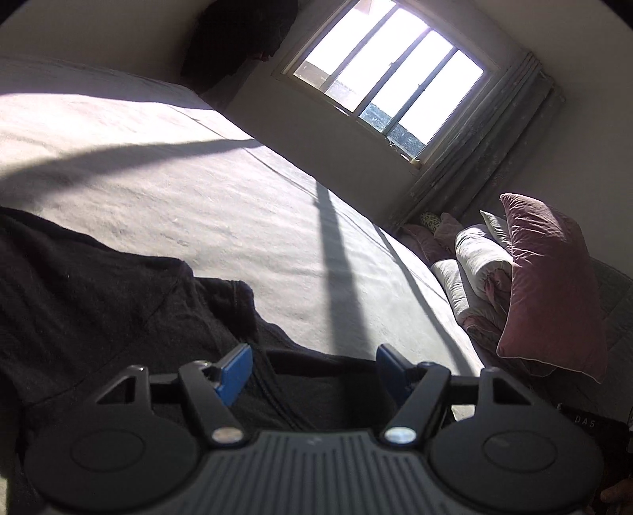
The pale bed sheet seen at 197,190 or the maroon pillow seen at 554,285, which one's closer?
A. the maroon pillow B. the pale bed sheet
B.

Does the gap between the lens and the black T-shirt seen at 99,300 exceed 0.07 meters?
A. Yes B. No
A.

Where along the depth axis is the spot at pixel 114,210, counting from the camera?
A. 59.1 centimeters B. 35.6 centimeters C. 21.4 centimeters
C.

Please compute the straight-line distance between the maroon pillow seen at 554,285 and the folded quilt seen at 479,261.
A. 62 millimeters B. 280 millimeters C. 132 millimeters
B.

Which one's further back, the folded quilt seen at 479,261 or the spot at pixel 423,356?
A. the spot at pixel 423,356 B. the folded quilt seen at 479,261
B.

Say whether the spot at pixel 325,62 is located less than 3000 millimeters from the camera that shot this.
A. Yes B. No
A.

